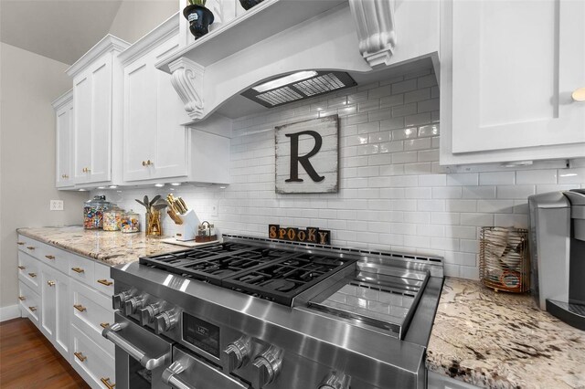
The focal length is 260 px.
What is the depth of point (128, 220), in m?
2.572
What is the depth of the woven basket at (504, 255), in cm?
91.0
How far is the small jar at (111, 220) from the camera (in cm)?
273.8
